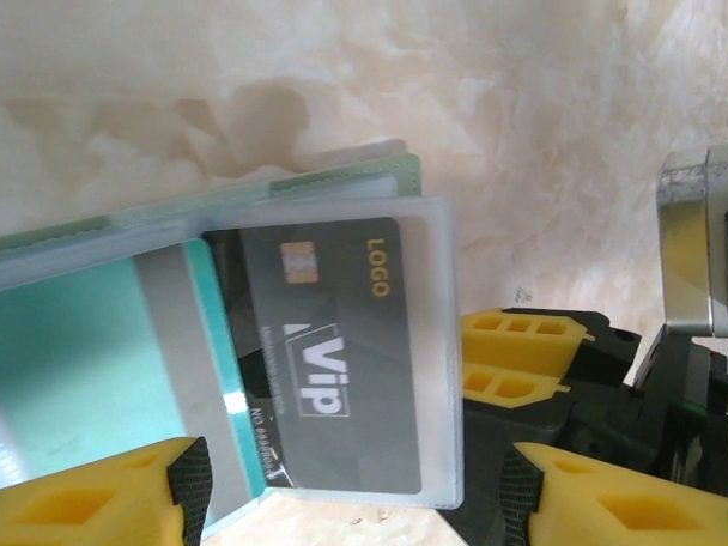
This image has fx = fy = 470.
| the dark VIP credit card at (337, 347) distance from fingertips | 3.8 centimetres |
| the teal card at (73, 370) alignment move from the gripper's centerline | 6.8 centimetres to the left, 0.6 centimetres up |
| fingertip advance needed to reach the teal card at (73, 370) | 2.2 centimetres |
